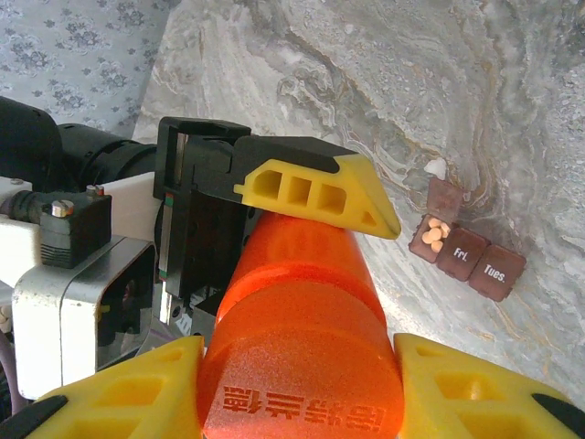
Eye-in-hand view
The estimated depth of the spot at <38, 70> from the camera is 22.8 inches.
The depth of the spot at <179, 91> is 22.8 inches.
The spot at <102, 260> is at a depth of 4.1 inches.
